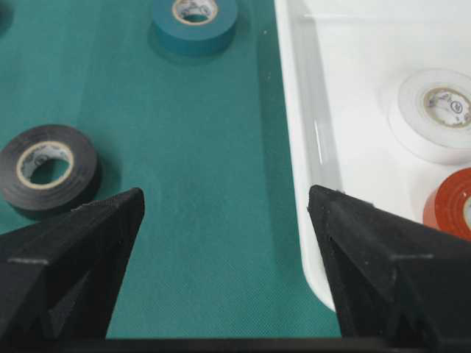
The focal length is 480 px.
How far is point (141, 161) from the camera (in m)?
0.33
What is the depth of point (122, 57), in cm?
38.2
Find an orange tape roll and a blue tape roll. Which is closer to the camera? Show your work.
Orange tape roll: at (447, 211), depth ≈ 29.7 cm
Blue tape roll: at (193, 27), depth ≈ 37.7 cm
Compare the depths: 29.7 < 37.7
Answer: orange tape roll
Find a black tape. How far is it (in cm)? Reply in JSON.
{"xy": [40, 143], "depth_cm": 31.9}
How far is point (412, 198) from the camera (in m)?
0.33
